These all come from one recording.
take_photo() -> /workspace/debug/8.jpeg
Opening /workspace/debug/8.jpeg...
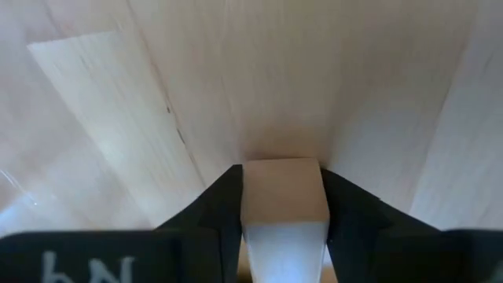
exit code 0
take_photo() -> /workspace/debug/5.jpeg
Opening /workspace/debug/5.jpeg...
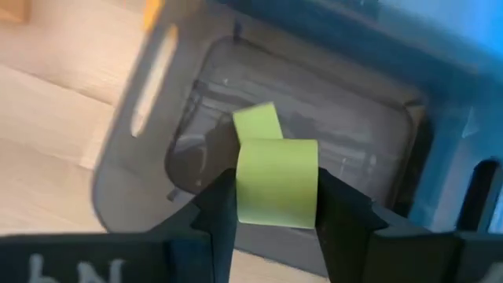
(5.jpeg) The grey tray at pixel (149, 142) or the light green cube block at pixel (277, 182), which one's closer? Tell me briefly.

The closer one is the light green cube block.

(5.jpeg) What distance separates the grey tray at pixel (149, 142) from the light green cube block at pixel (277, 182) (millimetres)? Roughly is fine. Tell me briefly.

Close to 119 mm.

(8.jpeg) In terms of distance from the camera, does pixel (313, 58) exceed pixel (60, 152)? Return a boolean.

False

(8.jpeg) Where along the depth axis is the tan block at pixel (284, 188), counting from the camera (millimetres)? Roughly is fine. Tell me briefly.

Its depth is about 84 mm.

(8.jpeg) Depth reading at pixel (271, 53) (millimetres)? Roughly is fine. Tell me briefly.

That's 71 mm.

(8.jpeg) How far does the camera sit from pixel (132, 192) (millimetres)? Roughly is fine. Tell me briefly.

That's 112 mm.

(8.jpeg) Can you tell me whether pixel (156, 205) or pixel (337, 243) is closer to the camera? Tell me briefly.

Closer: pixel (337, 243)

